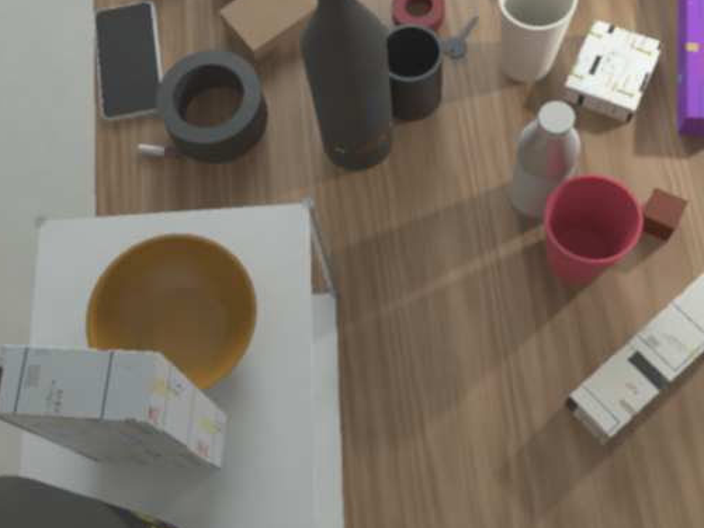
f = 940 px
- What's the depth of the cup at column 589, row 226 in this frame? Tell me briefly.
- 37.0 inches from the camera.
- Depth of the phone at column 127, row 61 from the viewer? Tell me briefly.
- 41.4 inches or so.
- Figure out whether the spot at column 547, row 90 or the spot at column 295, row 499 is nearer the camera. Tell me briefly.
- The spot at column 295, row 499, it seems.
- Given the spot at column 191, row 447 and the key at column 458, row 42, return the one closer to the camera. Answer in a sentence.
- That's the spot at column 191, row 447.
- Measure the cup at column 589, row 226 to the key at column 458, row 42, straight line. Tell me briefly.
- 10.0 inches or so.
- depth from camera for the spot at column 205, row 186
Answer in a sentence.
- It's about 39.4 inches away.
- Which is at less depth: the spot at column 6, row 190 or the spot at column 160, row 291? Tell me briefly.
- the spot at column 160, row 291
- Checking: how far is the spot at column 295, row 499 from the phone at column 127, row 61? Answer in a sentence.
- I get 23.5 inches.
